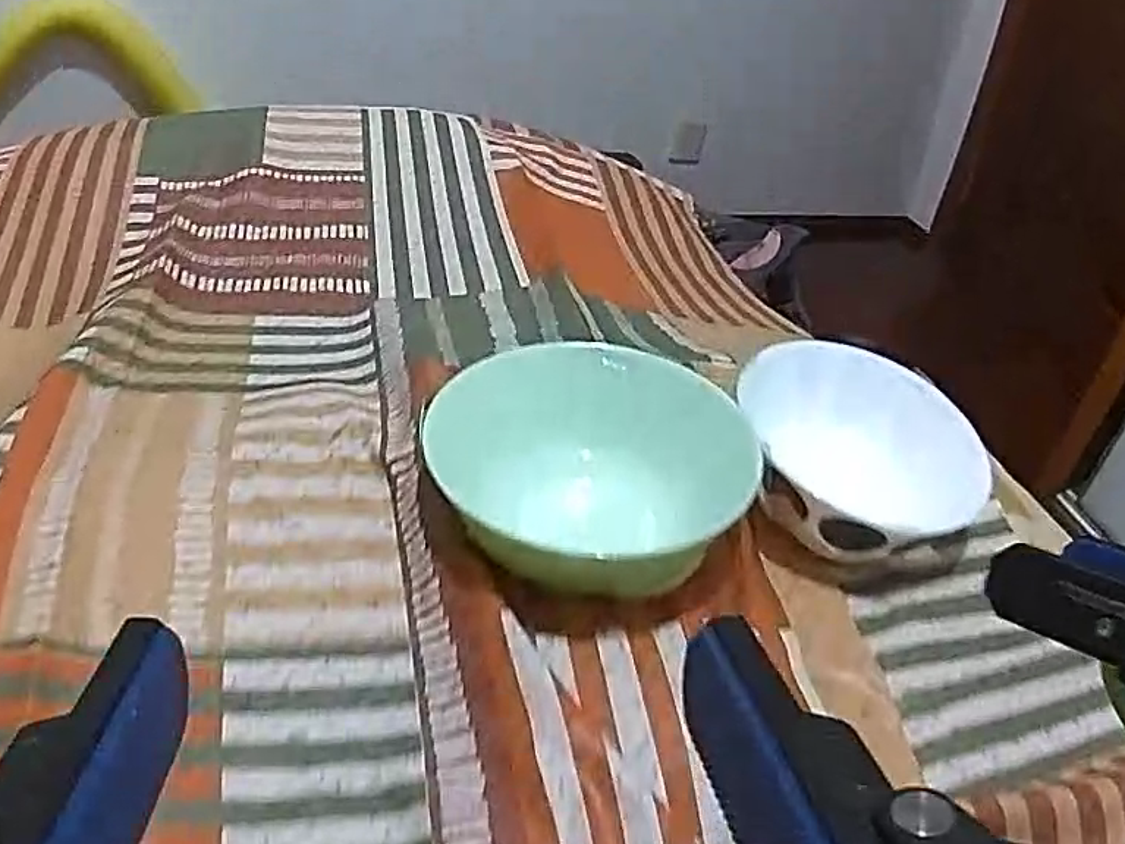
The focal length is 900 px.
Moving the white bowl @ <874, 460> horizontally to reach the mint-green bowl @ <597, 466>: right or left?
Left

Is the mint-green bowl @ <597, 466> wider than a width of 12 inches? Reply YES or NO.
NO

